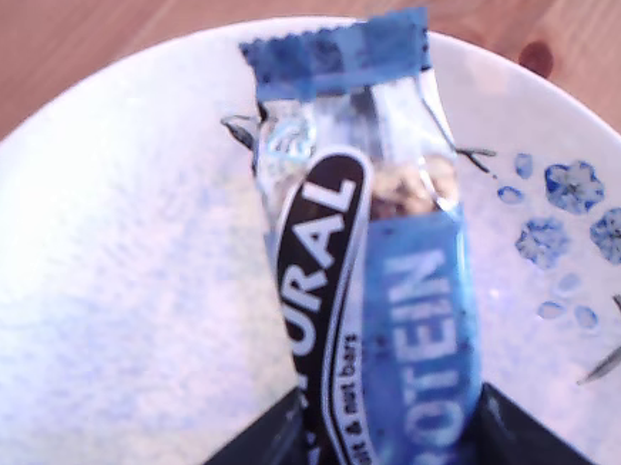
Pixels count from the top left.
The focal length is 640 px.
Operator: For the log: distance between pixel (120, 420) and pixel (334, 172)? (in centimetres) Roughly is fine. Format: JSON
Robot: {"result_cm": 9}
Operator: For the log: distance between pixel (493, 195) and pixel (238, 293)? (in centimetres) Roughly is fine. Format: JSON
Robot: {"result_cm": 7}
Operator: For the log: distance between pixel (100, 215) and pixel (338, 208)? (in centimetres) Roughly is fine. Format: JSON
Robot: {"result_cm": 8}
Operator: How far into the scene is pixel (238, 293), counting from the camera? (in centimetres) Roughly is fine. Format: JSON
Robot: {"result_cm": 17}
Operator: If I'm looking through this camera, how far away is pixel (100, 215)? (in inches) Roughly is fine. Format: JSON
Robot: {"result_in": 7}
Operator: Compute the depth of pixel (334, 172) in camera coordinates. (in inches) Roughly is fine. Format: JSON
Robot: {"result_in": 4}
